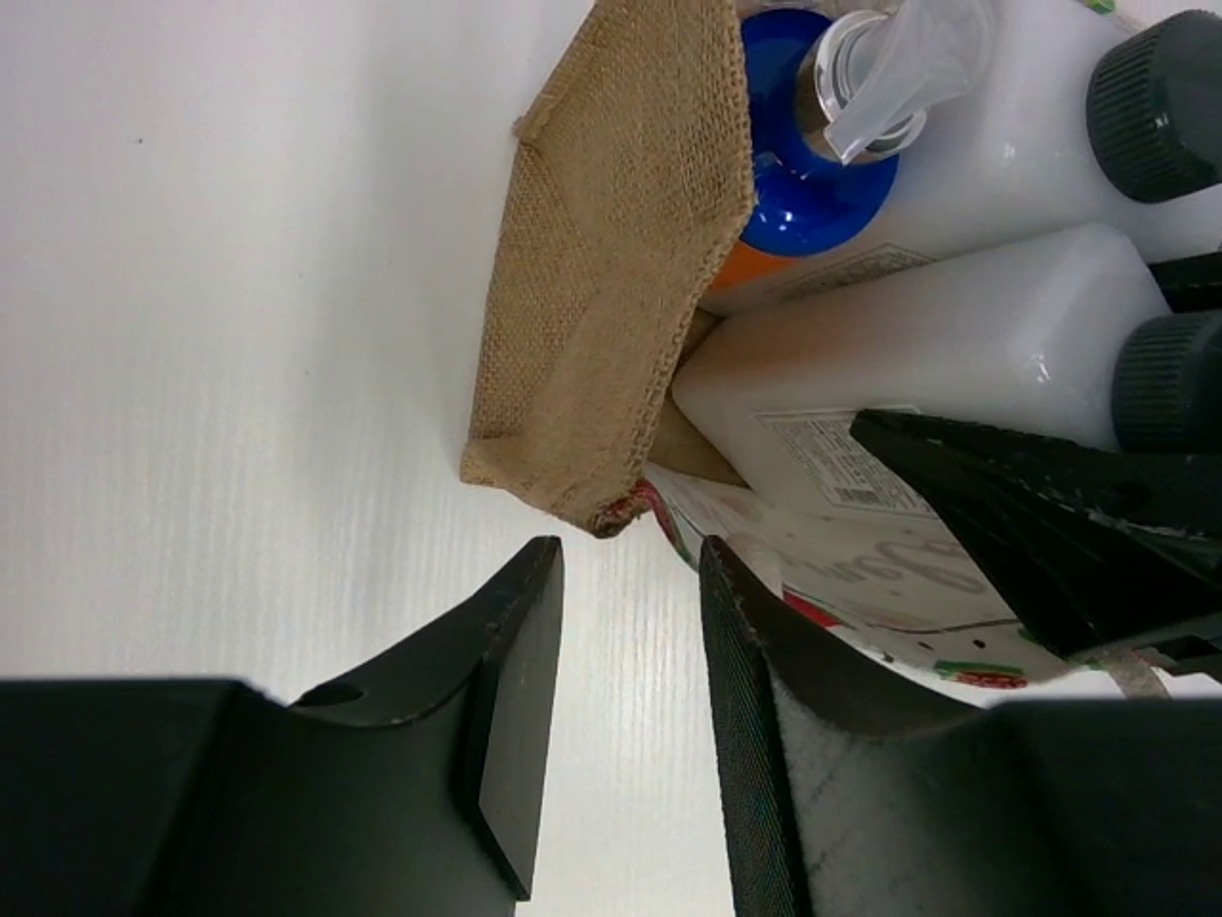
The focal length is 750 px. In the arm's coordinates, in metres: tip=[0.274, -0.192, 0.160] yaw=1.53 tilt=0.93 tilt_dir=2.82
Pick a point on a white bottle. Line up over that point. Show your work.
White bottle: at (1003, 335)
Where the gripper would land: (497, 511)
Gap right in the image ≈ 0.079 m
Gap up in the image ≈ 0.045 m
Image right, in the arm's axes = (cos(yaw), sin(yaw)) = (cos(1.53), sin(1.53)) = (0.041, 0.999)
Image up, in the arm's axes = (-sin(yaw), cos(yaw)) = (-0.999, 0.041)
Move = gap right × image right + gap up × image up = 0.079 × (0.041, 0.999) + 0.045 × (-0.999, 0.041) = (-0.042, 0.081) m
Goal = tip + move = (0.274, -0.192) + (-0.042, 0.081) = (0.232, -0.111) m
Length of the move = √((-0.042)² + 0.081²) = 0.091 m
Lined up already (within 0.02 m)? 0.091 ≥ 0.02, so no
